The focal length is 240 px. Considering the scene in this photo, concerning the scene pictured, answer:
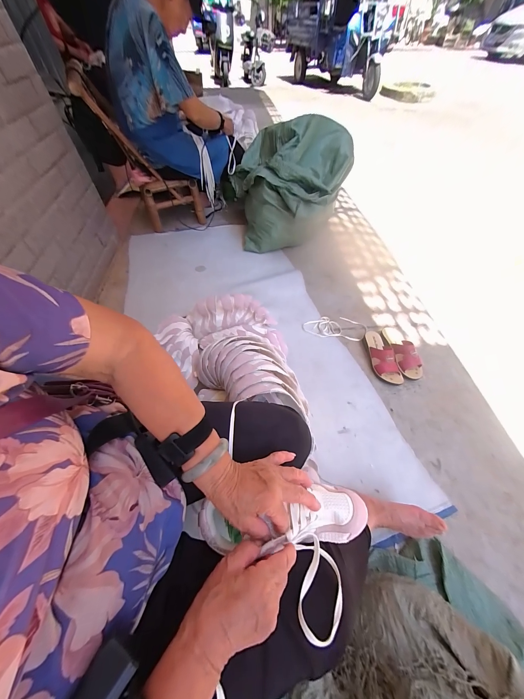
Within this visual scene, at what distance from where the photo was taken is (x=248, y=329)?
32.00 inches

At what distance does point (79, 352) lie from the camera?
21.9cm

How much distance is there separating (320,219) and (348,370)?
0.717 meters

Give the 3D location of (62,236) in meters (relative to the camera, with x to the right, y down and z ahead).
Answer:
(-0.648, -0.365, 0.788)

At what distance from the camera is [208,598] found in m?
0.230

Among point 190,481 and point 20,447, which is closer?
point 20,447

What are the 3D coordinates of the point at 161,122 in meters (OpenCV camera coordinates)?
(-0.408, -0.921, 0.984)

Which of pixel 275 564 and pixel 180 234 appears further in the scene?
pixel 180 234

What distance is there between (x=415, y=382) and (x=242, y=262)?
3.087 feet

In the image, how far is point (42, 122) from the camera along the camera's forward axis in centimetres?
77.1

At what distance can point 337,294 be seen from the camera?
1102mm

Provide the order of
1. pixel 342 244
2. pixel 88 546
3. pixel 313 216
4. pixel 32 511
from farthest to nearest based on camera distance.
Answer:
pixel 342 244 → pixel 313 216 → pixel 88 546 → pixel 32 511

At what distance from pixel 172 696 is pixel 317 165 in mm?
1535

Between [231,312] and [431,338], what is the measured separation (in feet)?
2.669

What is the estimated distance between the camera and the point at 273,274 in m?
1.166

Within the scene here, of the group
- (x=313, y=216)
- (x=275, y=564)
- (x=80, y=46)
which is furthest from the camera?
(x=80, y=46)

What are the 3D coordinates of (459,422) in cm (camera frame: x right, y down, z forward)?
(65.4, 24.3, 80.6)

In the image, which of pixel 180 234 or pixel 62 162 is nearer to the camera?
pixel 62 162

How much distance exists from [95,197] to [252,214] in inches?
26.68

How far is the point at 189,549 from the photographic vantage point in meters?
0.333

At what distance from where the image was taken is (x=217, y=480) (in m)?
0.282

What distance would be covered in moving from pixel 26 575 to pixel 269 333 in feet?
2.357

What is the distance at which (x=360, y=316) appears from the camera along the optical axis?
1.032m
